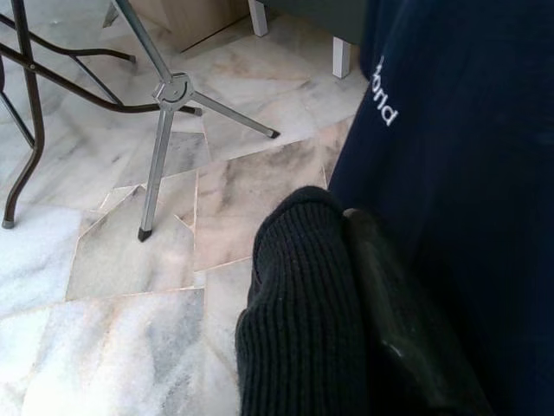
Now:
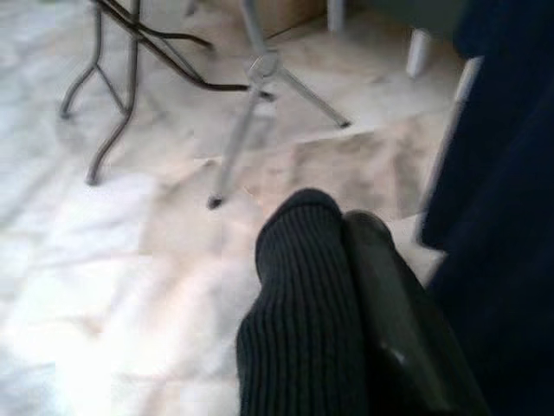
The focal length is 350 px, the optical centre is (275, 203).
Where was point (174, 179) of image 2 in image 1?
[100, 212]
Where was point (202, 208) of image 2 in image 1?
[131, 241]
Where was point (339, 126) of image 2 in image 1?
[269, 137]
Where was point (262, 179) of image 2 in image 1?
[193, 203]
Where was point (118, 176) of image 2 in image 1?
[36, 215]
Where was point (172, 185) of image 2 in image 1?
[99, 218]
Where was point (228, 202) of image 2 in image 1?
[159, 231]
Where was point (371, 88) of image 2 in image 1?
[299, 94]
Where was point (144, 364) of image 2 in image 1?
out of view
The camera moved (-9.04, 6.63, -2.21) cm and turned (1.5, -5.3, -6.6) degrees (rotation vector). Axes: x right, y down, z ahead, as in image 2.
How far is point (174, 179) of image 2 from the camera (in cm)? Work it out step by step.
Match in image 1: (100, 212)
Lens distortion: small
Corrected for the turn = (100, 212) rotated by (-1.5, 5.3, 6.6) degrees = (138, 203)
Disparity in x = 138 − 174 = -36 px
Pixels from centre = 138 − 275 = -137 px
Depth = (focal length × move right − pixels from centre × move ahead) / disparity = (350 × (-9.04) − (-137) × (-2.21)) / (-36) = (-3164 − 302.77) / (-36) = -3466.77 / (-36) = 96.3 cm
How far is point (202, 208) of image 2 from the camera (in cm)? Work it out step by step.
Match in image 1: (131, 241)
Lens distortion: small
Corrected for the turn = (131, 241) rotated by (-1.5, 5.3, 6.6) degrees = (163, 234)
Disparity in x = 163 − 202 = -39 px
Pixels from centre = 163 − 275 = -112 px
Depth = (focal length × move right − pixels from centre × move ahead) / disparity = (350 × (-9.04) − (-112) × (-2.21)) / (-39) = (-3164 − 247.52) / (-39) = -3411.52 / (-39) = 87.5 cm
